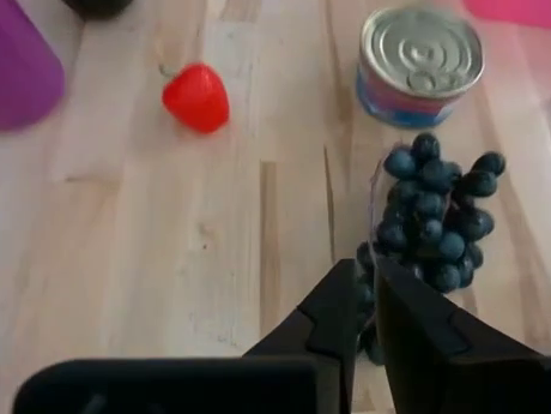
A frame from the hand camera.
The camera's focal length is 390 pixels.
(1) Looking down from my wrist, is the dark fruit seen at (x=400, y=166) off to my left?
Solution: nope
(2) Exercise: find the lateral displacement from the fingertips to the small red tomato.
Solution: left 10 cm
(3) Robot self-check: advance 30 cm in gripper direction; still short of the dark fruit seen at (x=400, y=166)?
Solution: nope
